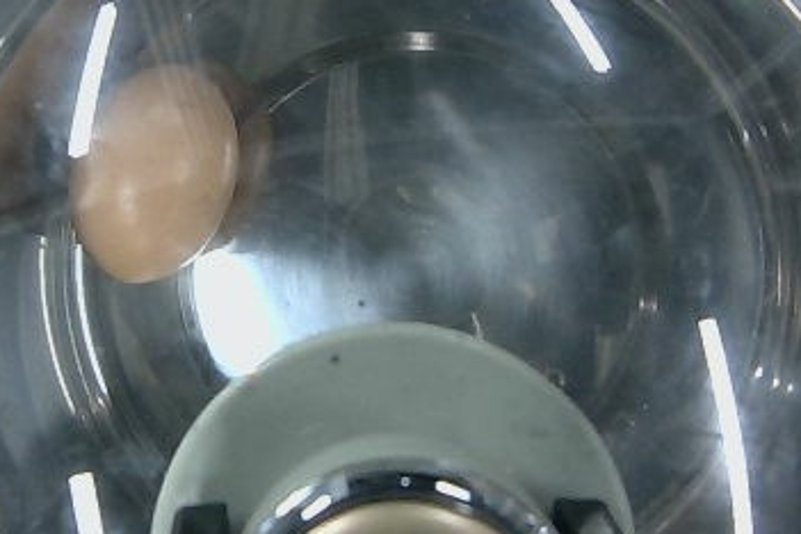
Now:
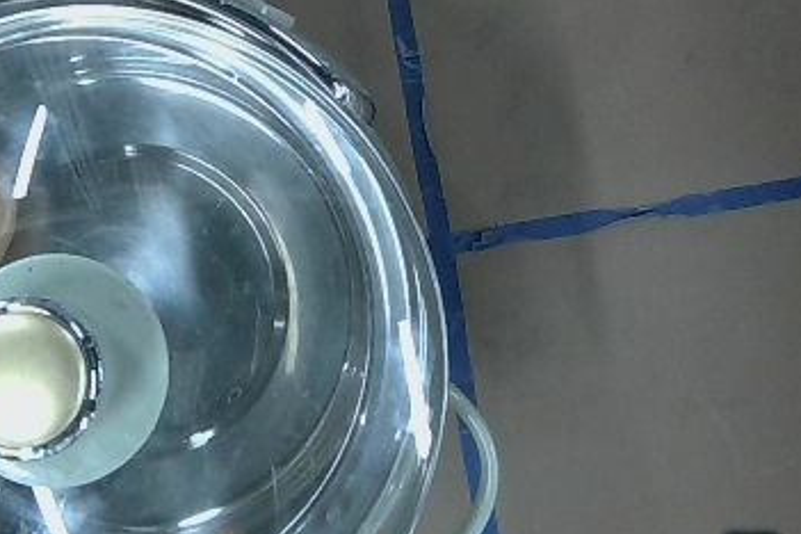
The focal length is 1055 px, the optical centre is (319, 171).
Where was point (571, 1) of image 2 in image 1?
out of view
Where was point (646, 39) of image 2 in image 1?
out of view
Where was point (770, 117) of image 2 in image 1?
out of view
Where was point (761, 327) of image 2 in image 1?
out of view
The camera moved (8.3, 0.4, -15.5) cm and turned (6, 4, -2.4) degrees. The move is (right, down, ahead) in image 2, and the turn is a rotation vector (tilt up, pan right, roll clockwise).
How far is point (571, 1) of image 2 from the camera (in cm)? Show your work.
Same point in image 1: out of view, so can't triangulate
Estimated depth ≈ 47.6 cm
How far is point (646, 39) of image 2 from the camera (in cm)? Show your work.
Same point in image 1: out of view, so can't triangulate
Estimated depth ≈ 47.4 cm
